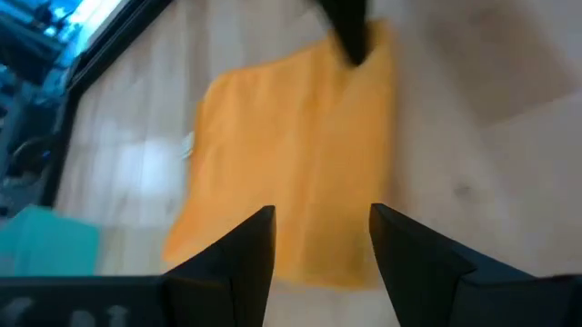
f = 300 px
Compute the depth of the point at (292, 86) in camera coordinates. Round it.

About 21cm

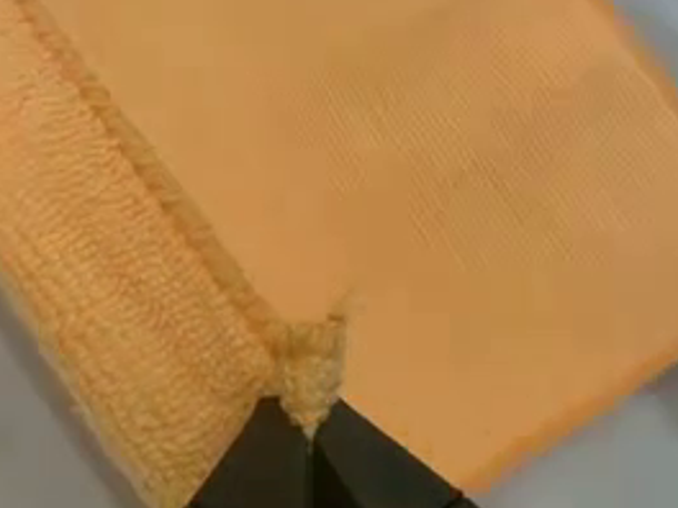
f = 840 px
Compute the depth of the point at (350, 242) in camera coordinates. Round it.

About 23cm

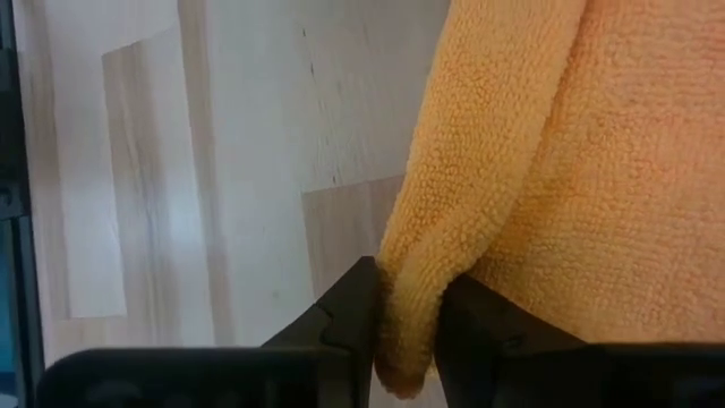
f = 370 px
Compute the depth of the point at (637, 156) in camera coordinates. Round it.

About 9cm

